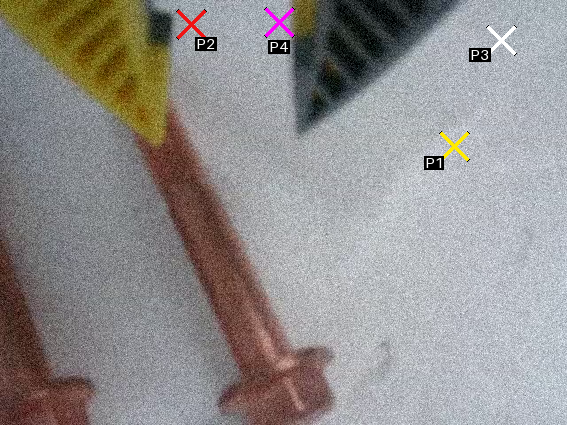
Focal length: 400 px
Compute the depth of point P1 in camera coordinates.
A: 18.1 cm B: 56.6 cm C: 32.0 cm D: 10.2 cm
A
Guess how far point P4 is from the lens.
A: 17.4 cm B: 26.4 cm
A
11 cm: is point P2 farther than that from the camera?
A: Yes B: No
A
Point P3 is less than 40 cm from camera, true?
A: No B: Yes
B
